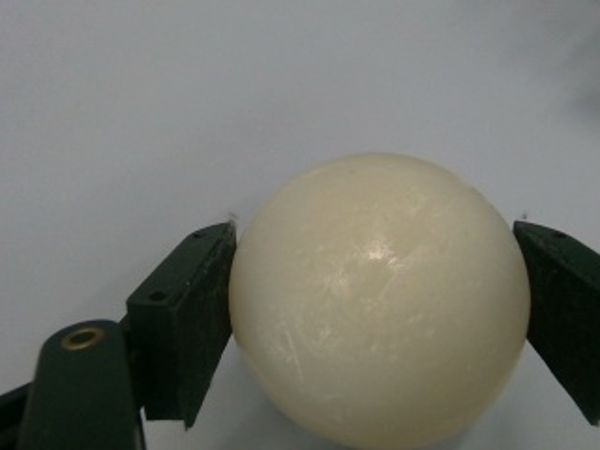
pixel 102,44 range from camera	20 cm
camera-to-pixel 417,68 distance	19 cm
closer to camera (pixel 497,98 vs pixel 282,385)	pixel 282,385
